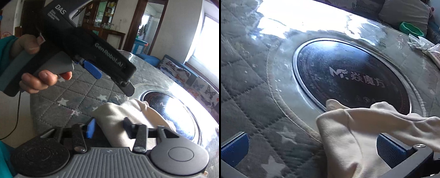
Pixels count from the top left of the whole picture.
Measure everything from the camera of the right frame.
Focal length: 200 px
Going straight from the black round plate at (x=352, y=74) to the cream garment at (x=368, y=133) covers 146 millimetres.
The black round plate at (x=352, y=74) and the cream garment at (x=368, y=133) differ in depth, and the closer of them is the cream garment.
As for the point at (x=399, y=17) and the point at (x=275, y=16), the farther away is the point at (x=399, y=17).
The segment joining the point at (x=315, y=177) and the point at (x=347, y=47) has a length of 309 millimetres.
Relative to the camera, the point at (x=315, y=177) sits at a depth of 193 millimetres.
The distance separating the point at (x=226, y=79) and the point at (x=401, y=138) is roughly 253 millimetres.
